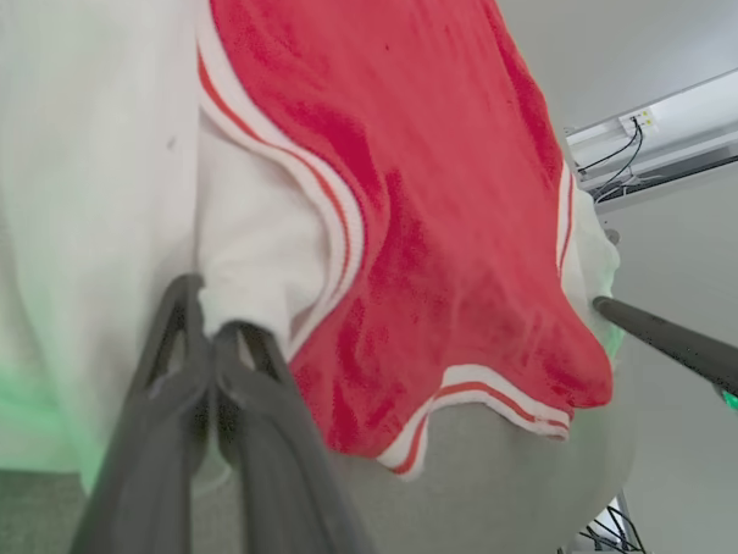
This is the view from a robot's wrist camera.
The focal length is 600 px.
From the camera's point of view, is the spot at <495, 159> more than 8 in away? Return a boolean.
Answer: True
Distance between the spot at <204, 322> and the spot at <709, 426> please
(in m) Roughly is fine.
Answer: ~1.53 m.
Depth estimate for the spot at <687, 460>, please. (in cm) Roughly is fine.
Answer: ~145 cm.
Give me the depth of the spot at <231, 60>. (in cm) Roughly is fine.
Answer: ~15 cm.
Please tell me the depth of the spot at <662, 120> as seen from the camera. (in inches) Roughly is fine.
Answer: ~60 in.
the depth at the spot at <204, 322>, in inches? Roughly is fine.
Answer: ~4 in.
